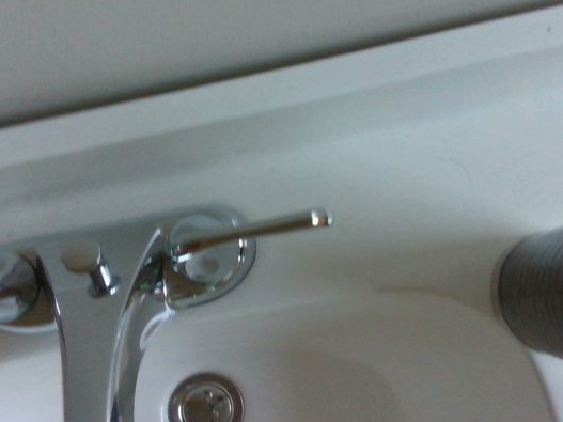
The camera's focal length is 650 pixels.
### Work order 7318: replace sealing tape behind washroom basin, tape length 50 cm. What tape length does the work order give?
The work order gives a tape length of 50 cm.

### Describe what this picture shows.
A slightly blurry view from above shows a white sink with a chrome faucet, a metal drain, and a dark grey ridged object at the right edge.

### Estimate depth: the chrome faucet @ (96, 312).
28.0 centimeters

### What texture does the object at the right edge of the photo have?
Its surface is covered in fine ridges or lines.

